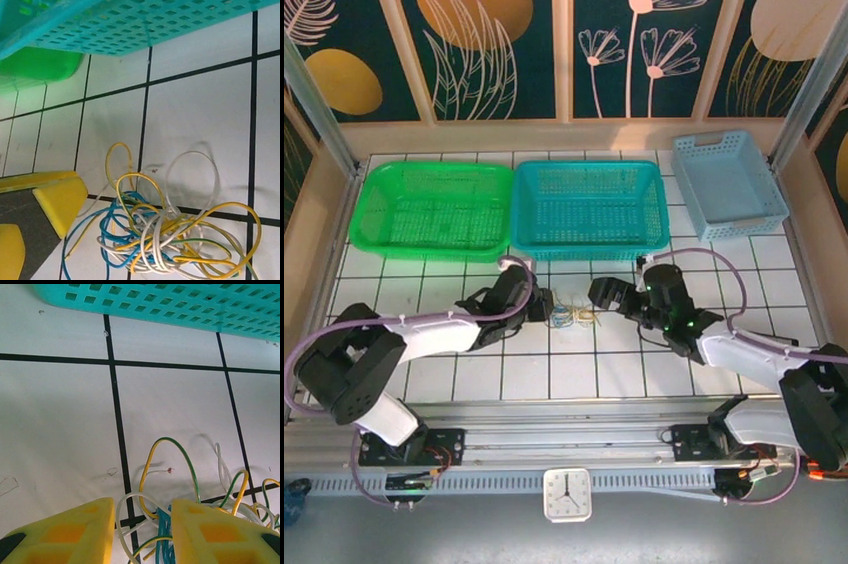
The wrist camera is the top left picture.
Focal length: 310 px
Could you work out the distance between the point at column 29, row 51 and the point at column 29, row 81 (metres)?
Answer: 0.07m.
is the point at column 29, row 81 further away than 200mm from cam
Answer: Yes.
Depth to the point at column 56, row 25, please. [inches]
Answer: 7in.
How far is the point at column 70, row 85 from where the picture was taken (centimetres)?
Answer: 37cm.
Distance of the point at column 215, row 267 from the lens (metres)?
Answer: 0.19m.
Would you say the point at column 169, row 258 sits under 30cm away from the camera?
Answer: Yes.
